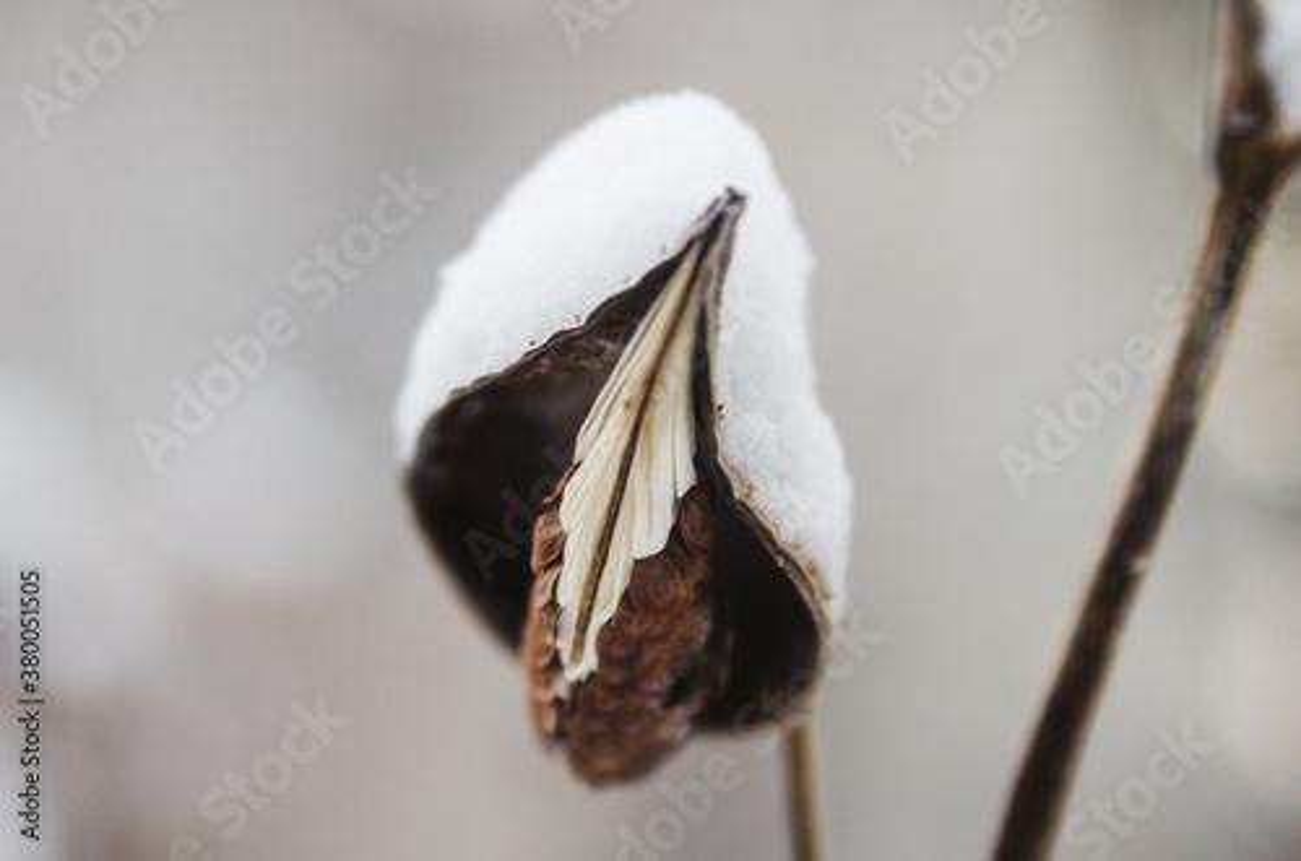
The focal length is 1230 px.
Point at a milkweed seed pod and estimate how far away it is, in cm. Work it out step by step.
Location: (638, 438)
Edge pixels: (617, 110), (654, 766)
Span in the image = sqrt((654 - 617)^2 + (766 - 110)^2) = 657 px
True span ≈ 7.5 cm
Depth = focal length * true span / span in the image = 1230 * 7.5 / 657 = 14.0 cm
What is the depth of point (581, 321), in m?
0.131
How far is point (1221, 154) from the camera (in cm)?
14.1
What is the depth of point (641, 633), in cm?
14.4
